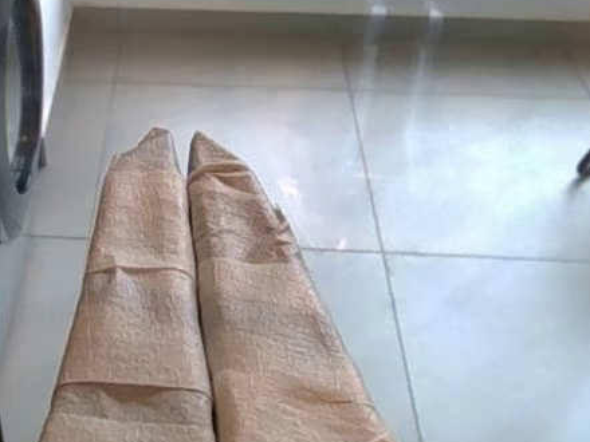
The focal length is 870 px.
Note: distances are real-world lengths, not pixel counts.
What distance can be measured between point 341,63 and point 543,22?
1.756 feet

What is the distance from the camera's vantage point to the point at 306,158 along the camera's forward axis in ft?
6.39

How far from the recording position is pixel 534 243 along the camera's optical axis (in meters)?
1.86

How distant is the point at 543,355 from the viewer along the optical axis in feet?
5.49

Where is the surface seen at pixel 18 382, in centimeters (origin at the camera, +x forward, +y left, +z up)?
(144.0, 47.5, -28.3)

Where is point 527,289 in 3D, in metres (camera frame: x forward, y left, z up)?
(1.776, -0.426, -0.134)

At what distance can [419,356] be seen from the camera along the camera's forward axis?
1.62 metres

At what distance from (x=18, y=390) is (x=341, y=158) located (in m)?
0.89

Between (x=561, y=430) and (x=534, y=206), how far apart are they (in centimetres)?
53.4

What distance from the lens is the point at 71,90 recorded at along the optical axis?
200.8 centimetres

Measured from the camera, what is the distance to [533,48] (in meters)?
2.30

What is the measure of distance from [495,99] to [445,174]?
0.971 feet

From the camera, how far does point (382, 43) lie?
2257mm

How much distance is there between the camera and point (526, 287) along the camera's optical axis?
178.1cm

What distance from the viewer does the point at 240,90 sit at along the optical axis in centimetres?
207.7

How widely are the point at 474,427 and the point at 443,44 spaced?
42.53 inches

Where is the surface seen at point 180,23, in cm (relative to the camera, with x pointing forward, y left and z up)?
(222.7, 29.6, 50.3)

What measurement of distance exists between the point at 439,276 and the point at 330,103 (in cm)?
52.8
